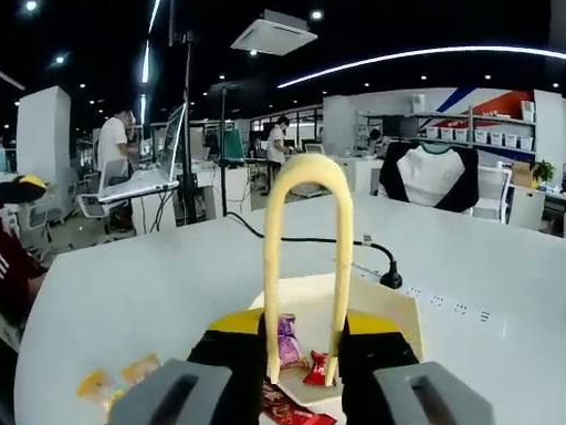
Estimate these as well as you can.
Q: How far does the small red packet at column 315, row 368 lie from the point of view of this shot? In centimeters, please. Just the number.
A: 18.4
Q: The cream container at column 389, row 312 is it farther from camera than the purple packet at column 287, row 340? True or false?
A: true
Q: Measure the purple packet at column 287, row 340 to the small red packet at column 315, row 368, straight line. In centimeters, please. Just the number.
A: 4.3
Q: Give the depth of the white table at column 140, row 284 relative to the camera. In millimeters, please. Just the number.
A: 341
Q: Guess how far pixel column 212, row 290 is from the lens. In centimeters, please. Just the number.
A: 34.2
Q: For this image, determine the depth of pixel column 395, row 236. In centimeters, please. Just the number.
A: 52.4
